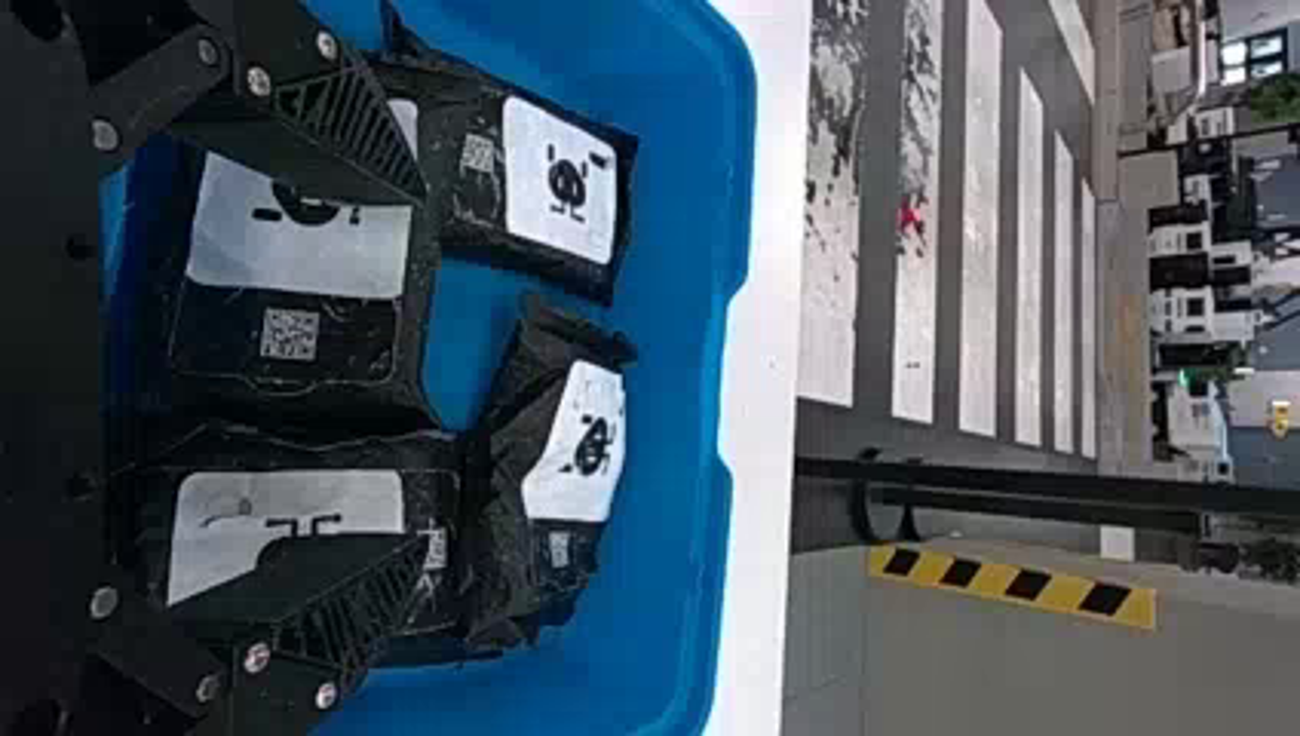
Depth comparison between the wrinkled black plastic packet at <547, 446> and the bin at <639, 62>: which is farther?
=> bin
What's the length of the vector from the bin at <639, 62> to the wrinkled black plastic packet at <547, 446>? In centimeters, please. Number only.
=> 18.8
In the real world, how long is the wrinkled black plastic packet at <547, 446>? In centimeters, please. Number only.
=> 13.3
